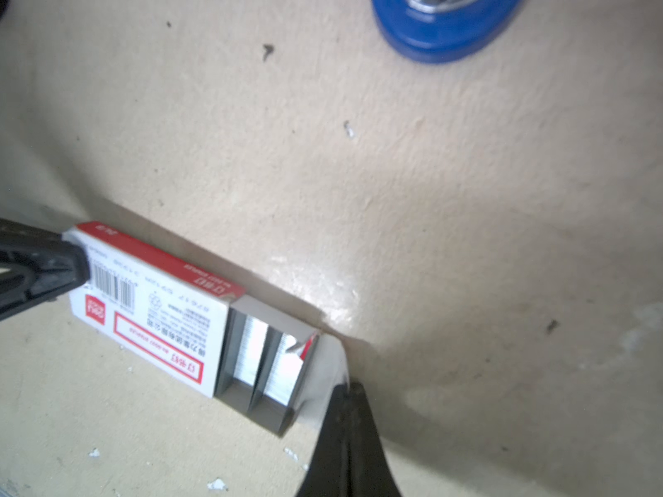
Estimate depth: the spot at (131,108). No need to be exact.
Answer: The spot at (131,108) sits about 105 mm away.
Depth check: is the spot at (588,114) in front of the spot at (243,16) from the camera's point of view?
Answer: yes
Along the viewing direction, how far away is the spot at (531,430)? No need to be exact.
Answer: That's 80 mm.
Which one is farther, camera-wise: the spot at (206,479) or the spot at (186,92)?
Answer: It would be the spot at (206,479).
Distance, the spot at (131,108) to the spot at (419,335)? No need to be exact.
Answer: About 125 mm, straight-line.
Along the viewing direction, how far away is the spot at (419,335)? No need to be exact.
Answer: 86 mm, roughly.
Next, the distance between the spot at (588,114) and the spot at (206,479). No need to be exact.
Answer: Looks like 189 mm.
